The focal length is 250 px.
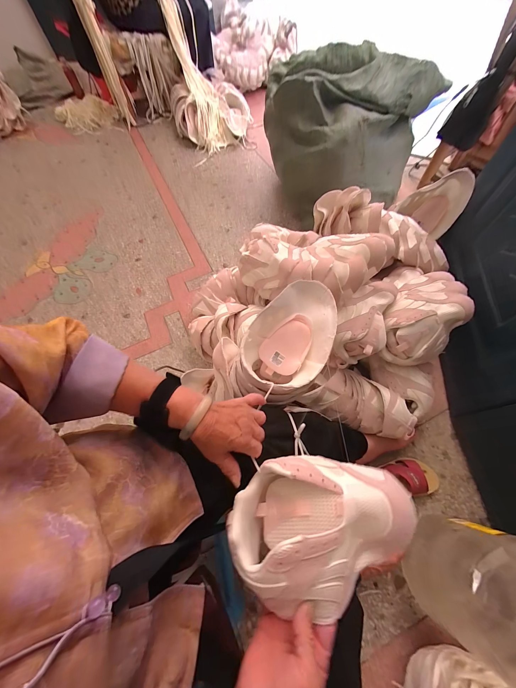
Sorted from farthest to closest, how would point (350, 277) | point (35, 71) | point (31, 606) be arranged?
1. point (35, 71)
2. point (350, 277)
3. point (31, 606)

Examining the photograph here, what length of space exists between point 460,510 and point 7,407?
901mm

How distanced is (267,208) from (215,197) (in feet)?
0.86

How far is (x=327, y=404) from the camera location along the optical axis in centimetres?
62.6

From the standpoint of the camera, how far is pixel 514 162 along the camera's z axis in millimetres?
593

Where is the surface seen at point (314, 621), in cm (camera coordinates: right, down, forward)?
(5.9, 29.1, 26.4)

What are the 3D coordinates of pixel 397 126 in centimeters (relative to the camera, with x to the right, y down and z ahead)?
(48.6, -75.8, 87.7)

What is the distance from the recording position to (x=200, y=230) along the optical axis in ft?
3.71

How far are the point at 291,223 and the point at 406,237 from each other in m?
0.58

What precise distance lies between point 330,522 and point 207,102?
6.083ft

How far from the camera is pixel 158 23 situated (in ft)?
3.86

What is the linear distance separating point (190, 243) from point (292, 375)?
2.831 feet

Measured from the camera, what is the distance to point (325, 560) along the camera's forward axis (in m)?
0.27

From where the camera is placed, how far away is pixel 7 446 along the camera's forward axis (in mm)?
175

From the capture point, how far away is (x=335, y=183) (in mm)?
916

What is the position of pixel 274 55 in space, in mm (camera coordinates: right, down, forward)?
(92, -1607, 1403)

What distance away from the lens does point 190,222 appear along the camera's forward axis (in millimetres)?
1154

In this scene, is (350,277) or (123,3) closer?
(350,277)

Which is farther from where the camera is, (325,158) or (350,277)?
(325,158)

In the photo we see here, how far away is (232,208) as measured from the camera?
1.17 meters

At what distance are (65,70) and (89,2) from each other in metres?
0.53

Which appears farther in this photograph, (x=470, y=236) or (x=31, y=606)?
(x=470, y=236)

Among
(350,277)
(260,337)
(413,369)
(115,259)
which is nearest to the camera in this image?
(260,337)
